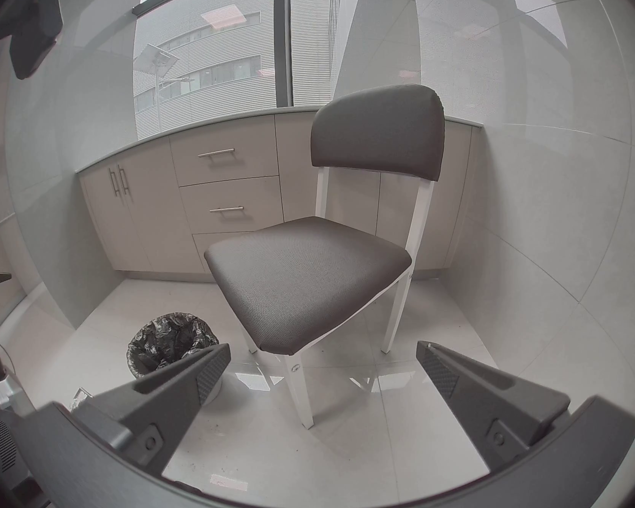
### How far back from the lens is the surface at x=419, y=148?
The distance from the camera to the surface at x=419, y=148 is 0.327 m.

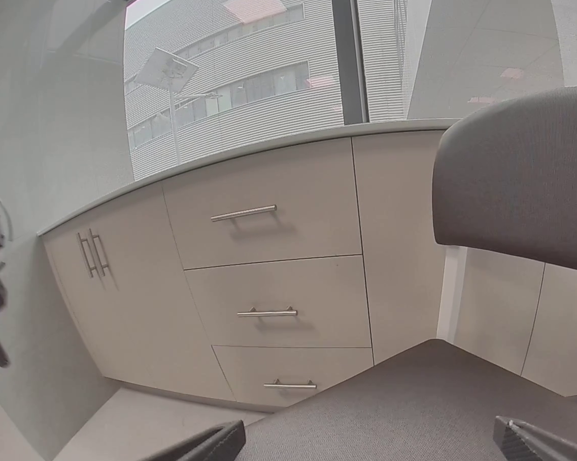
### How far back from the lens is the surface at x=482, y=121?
The distance from the camera to the surface at x=482, y=121 is 0.270 m.

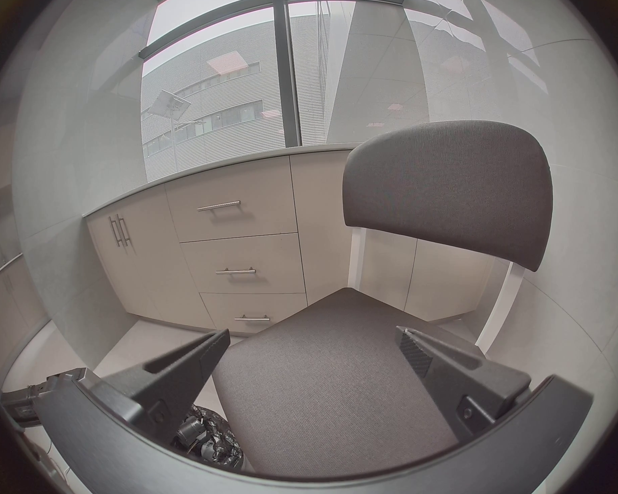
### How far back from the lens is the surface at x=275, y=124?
The distance from the camera to the surface at x=275, y=124 is 0.797 m.

